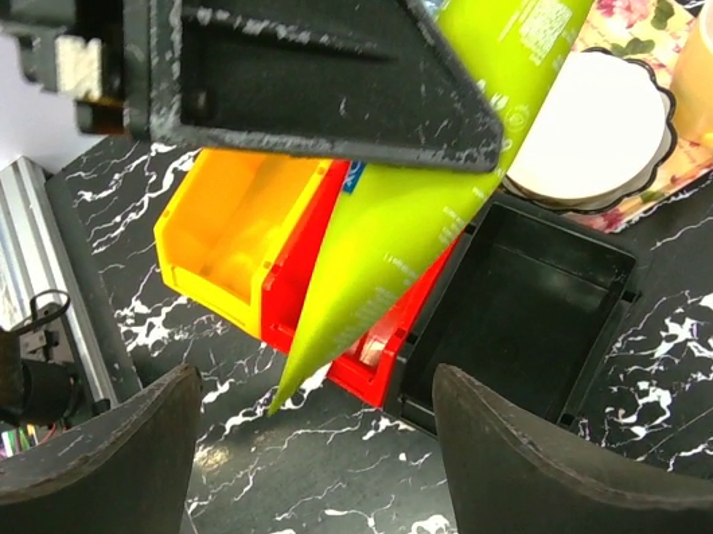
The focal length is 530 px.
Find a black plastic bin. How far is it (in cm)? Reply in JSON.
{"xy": [533, 293], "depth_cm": 42.8}
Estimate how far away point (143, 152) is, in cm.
59.1
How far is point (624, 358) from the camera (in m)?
0.400
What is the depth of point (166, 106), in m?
0.100
